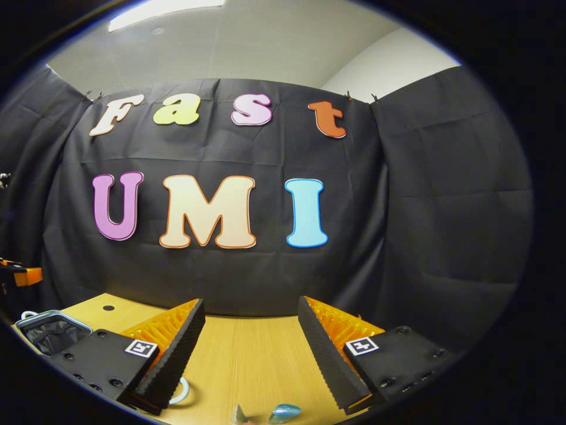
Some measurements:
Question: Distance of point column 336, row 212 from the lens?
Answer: Depth: 83.4 cm.

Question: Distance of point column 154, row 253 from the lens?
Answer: Depth: 57.4 cm.

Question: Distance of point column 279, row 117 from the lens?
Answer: Depth: 83.6 cm.

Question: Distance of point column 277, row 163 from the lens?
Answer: Depth: 80.2 cm.

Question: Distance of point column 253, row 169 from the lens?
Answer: Depth: 76.4 cm.

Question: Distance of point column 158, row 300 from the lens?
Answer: Depth: 56.3 cm.

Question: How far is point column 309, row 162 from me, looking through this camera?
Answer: About 84.2 cm.

